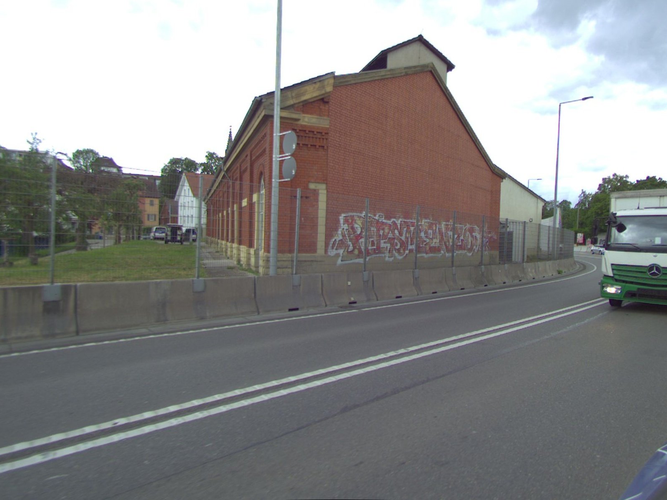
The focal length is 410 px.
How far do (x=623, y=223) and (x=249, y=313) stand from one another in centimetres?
1022

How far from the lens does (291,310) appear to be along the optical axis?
32.2ft

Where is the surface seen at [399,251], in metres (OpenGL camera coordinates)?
(2.54, -0.04, -15.89)

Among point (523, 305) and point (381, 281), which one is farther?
point (381, 281)

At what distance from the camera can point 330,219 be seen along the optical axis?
42.1 ft

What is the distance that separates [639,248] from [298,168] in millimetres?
9083

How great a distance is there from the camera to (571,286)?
1664 centimetres

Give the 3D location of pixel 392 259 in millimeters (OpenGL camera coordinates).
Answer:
(2240, -352, -15625)

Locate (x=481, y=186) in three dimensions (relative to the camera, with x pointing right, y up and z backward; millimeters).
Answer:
(7876, 3246, -21874)

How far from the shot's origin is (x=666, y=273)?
9.58m

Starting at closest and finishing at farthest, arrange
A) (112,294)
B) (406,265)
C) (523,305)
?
(112,294)
(523,305)
(406,265)

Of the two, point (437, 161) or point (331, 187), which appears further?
point (437, 161)

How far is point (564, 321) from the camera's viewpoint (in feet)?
27.7

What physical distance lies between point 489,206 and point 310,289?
15658mm

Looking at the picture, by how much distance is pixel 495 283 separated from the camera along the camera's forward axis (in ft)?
57.3

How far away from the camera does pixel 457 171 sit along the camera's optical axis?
64.1 ft

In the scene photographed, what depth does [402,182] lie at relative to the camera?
628 inches

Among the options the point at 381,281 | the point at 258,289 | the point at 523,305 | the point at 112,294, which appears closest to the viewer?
the point at 112,294

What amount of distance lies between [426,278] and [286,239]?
512 cm

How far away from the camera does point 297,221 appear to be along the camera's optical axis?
33.6 ft

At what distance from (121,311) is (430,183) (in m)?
13.3

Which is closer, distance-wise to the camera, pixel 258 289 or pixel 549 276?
pixel 258 289

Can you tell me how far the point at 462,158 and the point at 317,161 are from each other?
10.1 meters
